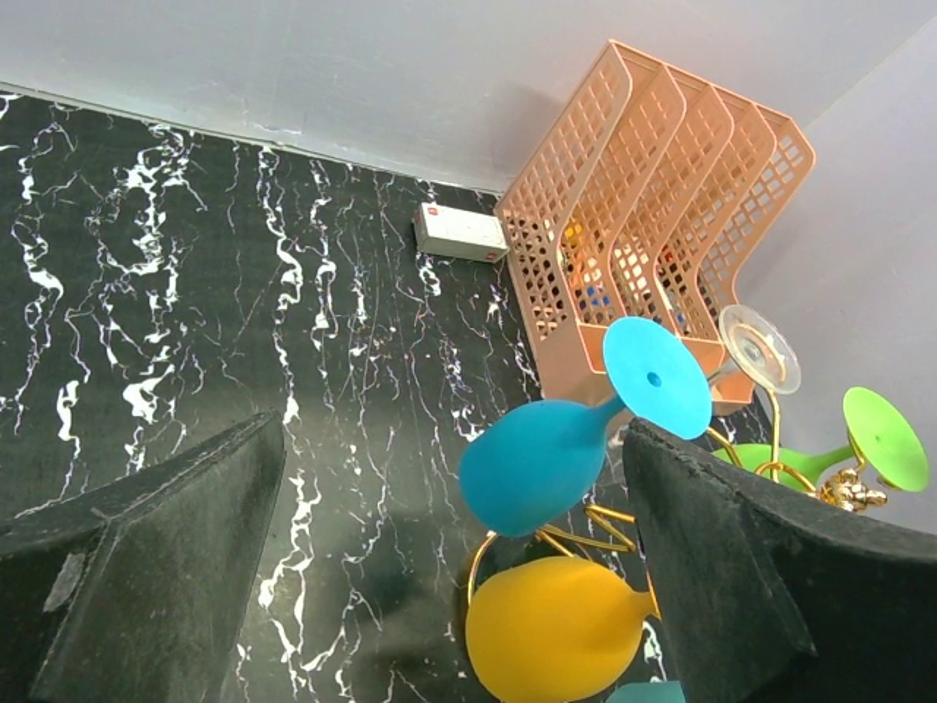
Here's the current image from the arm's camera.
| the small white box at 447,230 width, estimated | 5.9 cm |
